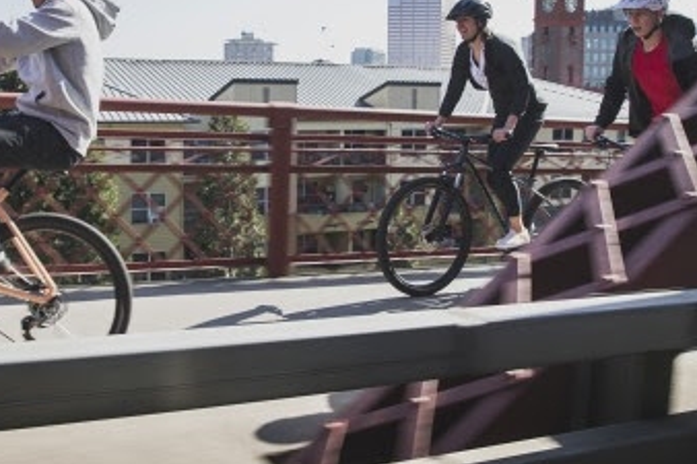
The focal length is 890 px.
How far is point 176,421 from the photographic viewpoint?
3753 millimetres

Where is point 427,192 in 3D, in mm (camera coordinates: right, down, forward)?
(609, -312, 7079)

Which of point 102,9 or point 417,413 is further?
point 102,9

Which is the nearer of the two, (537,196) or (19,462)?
(19,462)

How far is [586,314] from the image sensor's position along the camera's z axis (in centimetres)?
238

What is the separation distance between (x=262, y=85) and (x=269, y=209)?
2465 inches

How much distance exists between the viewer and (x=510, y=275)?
11.9 ft

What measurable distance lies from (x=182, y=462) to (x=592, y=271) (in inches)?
67.4

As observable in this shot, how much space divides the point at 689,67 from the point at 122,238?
5161 mm

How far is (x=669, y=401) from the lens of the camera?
9.13 ft

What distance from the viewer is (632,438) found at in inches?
104

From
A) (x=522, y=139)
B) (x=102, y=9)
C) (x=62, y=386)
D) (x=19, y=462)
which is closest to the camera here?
(x=62, y=386)

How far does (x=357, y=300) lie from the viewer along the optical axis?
6.75 metres

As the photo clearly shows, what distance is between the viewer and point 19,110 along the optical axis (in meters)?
3.94

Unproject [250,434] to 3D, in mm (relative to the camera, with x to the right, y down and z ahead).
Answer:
(-404, 822, 3675)

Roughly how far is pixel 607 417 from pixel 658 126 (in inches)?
66.4

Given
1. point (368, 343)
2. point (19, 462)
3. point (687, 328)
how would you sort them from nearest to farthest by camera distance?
point (368, 343), point (687, 328), point (19, 462)

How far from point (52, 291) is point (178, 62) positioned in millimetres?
74609

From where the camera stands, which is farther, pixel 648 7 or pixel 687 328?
pixel 648 7

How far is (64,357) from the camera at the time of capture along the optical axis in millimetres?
1656

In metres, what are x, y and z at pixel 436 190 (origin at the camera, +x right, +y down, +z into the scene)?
(0.67, -0.33, 7.07)

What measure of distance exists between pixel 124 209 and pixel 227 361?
612 centimetres

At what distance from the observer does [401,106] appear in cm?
7090
